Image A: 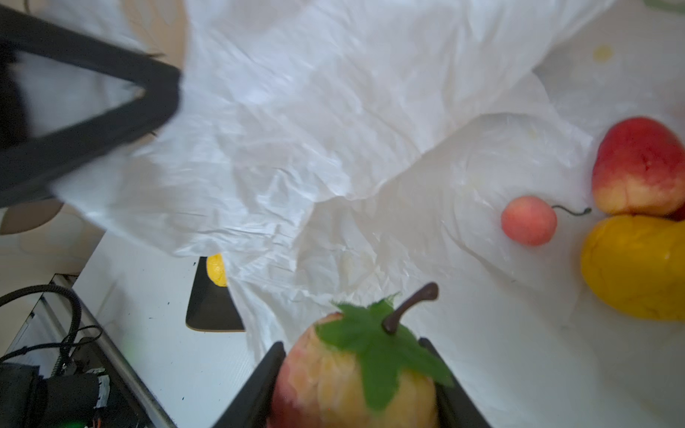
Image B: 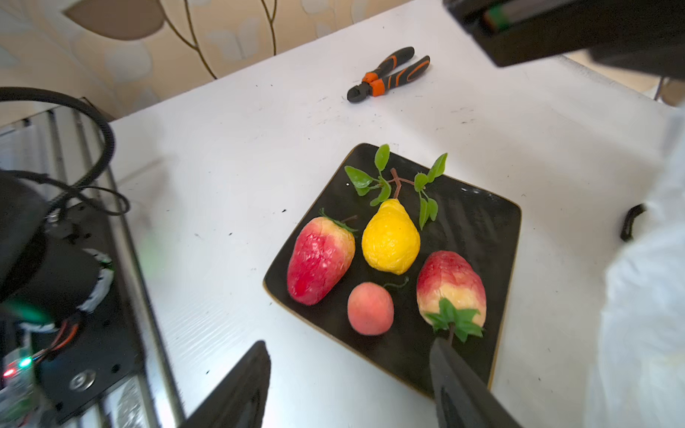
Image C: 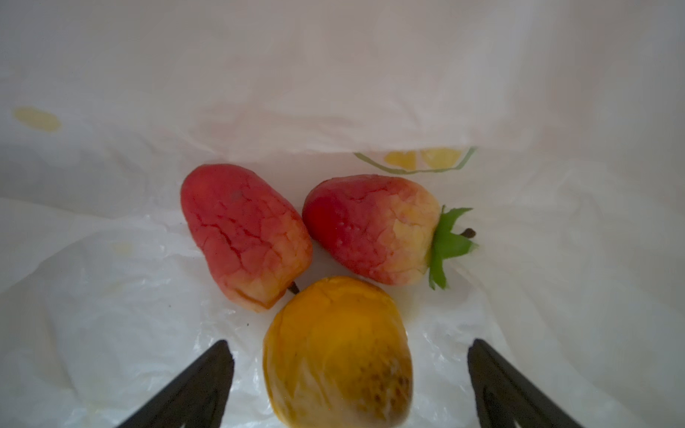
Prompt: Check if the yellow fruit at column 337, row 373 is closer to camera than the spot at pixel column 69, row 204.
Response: Yes

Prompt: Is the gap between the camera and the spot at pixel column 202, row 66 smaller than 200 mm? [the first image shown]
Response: Yes

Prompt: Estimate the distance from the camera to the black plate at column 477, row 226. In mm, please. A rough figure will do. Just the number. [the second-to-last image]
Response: 258

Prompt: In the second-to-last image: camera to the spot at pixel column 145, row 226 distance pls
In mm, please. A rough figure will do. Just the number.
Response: 292

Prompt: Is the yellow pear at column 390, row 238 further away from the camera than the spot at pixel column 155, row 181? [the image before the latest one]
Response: No

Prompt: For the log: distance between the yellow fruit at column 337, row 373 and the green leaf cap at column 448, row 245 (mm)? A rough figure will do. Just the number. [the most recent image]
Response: 76

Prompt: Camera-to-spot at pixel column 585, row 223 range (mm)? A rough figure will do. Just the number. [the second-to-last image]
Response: 274

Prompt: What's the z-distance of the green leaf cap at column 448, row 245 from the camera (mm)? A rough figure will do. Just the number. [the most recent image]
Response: 123

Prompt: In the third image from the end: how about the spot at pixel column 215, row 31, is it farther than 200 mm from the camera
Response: No

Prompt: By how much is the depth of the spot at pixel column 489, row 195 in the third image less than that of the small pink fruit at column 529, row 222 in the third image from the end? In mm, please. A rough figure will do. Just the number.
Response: 32

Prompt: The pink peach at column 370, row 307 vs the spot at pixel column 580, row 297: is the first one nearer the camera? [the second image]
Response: Yes

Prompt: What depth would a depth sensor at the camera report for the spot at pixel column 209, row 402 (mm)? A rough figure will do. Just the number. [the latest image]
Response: 83

